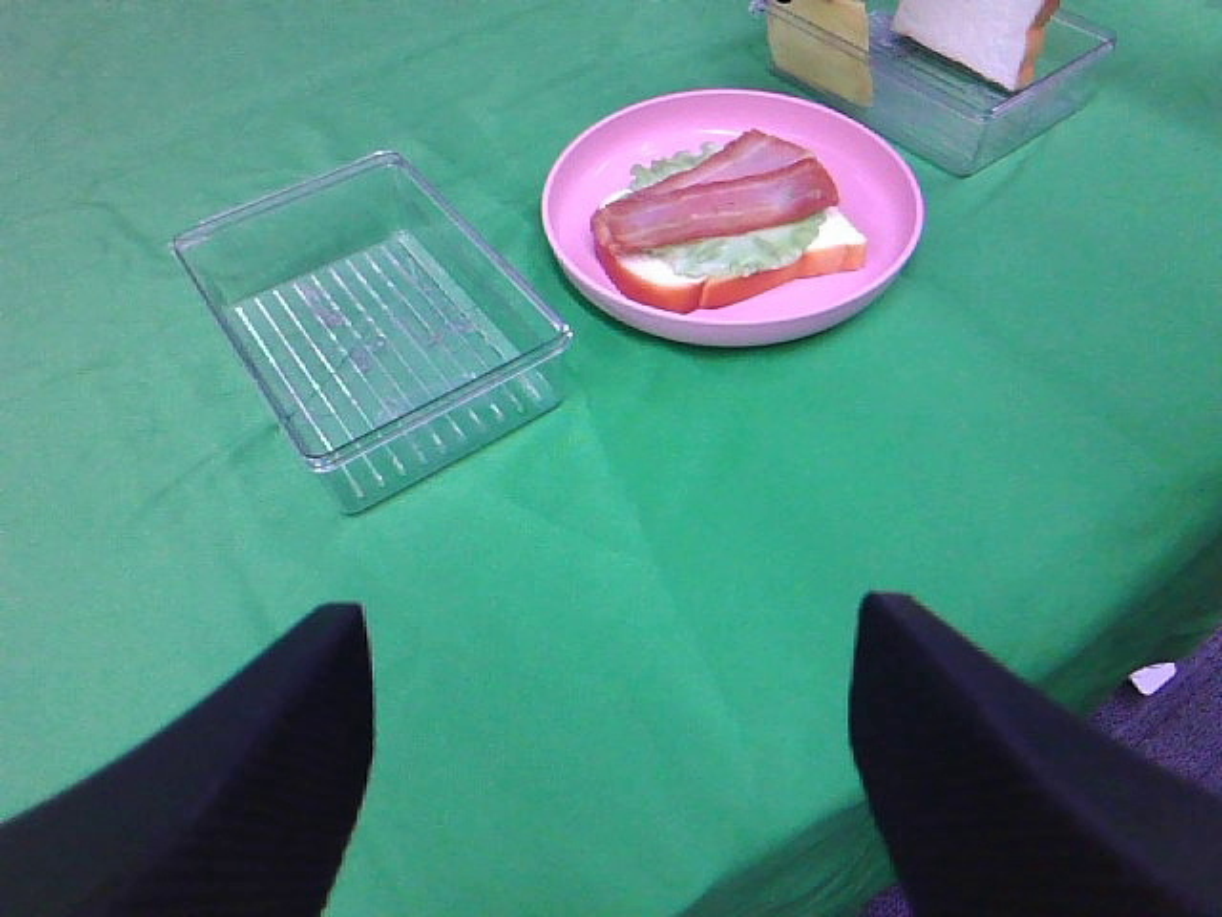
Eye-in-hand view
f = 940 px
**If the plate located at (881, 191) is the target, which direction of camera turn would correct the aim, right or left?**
Right

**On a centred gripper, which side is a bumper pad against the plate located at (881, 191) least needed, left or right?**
Left

